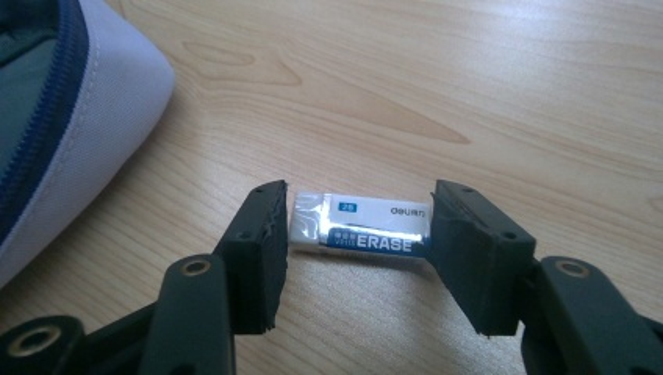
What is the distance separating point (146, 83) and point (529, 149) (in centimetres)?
14.0

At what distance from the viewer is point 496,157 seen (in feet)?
0.416

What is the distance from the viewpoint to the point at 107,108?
98 millimetres

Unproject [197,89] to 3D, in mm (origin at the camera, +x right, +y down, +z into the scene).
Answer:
(-57, -42, 145)

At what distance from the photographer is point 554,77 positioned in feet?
0.469

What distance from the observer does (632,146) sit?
5.01 inches

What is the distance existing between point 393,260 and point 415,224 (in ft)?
0.062

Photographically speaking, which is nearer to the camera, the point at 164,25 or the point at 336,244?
the point at 336,244

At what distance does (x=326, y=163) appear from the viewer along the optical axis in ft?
0.417

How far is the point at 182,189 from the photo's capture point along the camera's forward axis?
0.124m

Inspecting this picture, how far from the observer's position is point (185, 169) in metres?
0.127

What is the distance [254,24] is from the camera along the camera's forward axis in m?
0.162

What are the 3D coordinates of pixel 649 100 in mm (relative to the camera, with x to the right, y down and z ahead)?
(129, -35, 136)

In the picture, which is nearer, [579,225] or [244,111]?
[579,225]

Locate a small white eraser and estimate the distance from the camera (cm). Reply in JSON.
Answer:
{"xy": [360, 227], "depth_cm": 9.1}

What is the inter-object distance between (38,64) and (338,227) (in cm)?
14.9

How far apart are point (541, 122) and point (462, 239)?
0.282ft

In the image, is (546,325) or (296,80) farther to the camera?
(296,80)
